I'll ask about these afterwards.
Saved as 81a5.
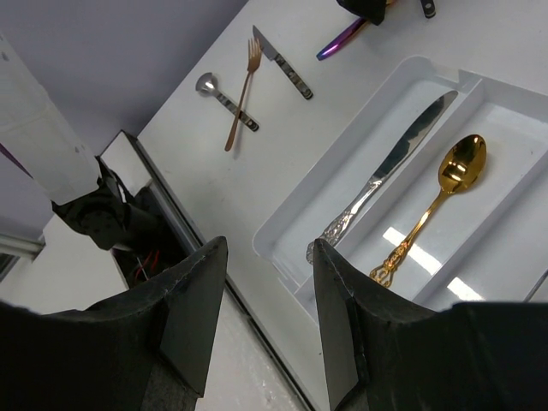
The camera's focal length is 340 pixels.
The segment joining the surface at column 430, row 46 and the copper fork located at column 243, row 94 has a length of twenty-seven centimetres.
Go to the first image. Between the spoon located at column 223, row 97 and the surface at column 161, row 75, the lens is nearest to the spoon located at column 223, row 97.
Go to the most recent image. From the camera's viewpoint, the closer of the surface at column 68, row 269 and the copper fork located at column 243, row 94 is the copper fork located at column 243, row 94.
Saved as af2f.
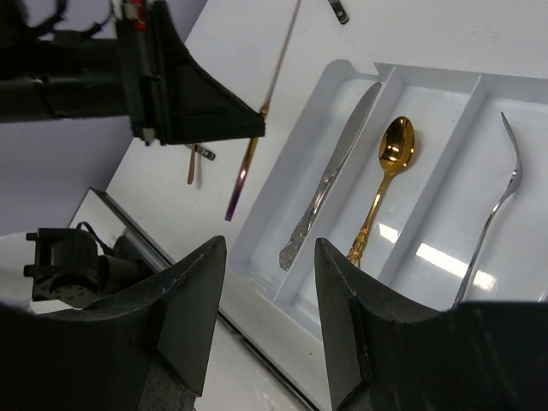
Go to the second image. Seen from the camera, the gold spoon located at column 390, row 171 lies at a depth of thirty-two centimetres.
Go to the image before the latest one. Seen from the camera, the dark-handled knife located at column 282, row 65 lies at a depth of forty-nine centimetres.
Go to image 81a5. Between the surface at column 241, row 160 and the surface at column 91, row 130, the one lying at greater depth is the surface at column 91, row 130.
